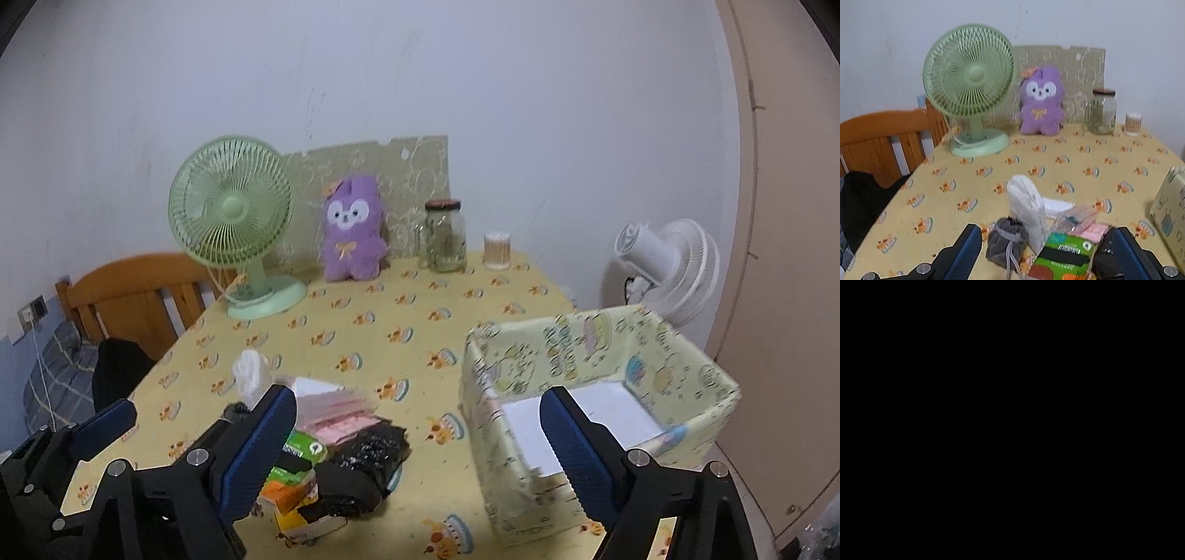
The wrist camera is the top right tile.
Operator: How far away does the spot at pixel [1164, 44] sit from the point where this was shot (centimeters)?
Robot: 57.7 cm.
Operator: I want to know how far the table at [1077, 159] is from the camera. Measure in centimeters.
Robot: 47.9 cm.
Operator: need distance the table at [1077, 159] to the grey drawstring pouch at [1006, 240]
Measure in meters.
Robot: 0.314 m.
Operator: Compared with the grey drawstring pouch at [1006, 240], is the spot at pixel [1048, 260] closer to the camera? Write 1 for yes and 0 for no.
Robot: 1
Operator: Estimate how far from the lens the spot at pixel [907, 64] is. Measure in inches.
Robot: 27.3 in.
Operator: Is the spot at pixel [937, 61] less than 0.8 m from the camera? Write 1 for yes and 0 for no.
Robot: 1
